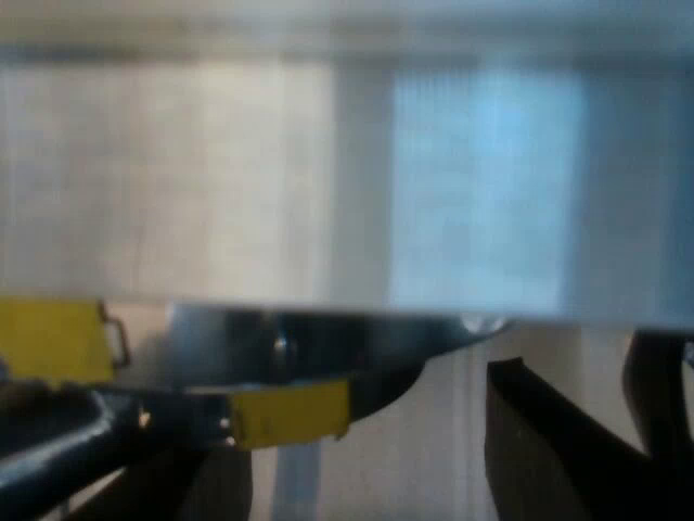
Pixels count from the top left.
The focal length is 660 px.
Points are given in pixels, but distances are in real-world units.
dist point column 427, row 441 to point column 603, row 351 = 50 mm
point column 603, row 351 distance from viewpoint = 167 mm
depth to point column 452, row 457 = 175 mm
